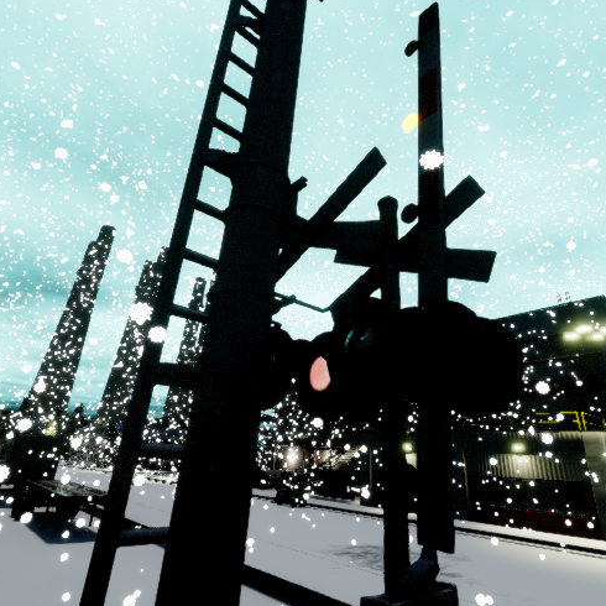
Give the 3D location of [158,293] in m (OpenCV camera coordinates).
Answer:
(-1.07, -0.09, 3.05)

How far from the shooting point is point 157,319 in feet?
9.42

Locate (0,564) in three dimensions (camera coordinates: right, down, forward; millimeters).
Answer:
(-8956, 7696, 13120)

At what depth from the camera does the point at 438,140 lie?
3574mm

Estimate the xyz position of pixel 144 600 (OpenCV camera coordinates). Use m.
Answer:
(-3.82, 7.17, 10.55)

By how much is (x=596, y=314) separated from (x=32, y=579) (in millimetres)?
33928

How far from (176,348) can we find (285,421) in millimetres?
49038

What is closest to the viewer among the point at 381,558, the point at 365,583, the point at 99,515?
the point at 365,583

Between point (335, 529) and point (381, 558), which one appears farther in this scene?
point (335, 529)

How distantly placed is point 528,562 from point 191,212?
18.4 metres

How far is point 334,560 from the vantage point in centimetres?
1289

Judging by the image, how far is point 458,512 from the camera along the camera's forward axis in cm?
2447

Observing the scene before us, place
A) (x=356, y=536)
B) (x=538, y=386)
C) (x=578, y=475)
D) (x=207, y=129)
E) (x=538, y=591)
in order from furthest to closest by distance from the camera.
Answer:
(x=578, y=475) > (x=356, y=536) > (x=538, y=591) > (x=538, y=386) > (x=207, y=129)

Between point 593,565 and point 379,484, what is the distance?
14.4m

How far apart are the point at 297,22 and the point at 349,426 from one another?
44609 mm

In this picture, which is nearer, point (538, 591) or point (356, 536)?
point (538, 591)

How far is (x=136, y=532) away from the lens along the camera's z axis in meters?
2.56

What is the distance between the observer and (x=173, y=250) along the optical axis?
3.08 metres

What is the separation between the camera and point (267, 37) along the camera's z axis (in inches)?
144

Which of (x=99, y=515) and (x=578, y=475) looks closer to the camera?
(x=578, y=475)

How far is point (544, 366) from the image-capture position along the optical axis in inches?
1194

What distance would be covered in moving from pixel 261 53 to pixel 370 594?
11267 mm

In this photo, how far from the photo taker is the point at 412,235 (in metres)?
3.69
